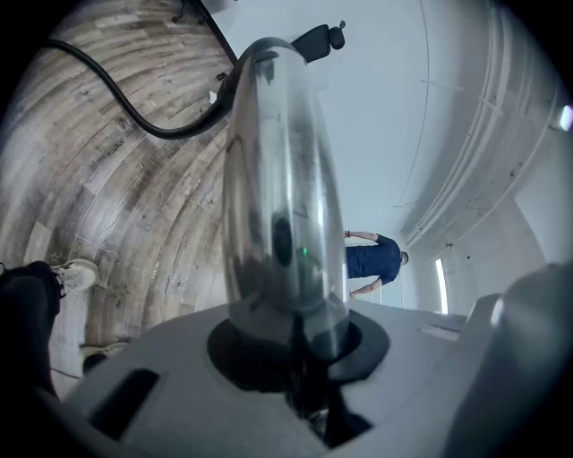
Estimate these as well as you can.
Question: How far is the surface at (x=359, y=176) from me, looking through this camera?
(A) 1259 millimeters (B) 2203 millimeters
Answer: B

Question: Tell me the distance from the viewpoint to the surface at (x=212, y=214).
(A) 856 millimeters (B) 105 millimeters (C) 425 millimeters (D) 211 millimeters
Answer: A

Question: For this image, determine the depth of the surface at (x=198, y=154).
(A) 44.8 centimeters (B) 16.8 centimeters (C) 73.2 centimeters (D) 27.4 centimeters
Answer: C

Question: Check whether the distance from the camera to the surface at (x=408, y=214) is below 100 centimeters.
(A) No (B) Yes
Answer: A

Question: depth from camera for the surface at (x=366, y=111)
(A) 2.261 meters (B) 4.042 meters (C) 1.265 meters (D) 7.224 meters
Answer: C

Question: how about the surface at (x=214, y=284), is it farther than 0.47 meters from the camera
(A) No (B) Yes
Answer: B

